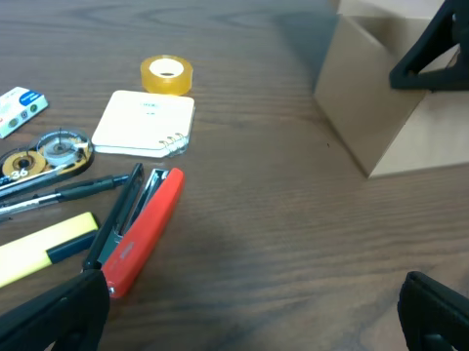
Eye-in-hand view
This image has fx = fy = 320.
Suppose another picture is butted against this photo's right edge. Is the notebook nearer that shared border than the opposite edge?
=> No.
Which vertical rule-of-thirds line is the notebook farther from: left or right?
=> Right.
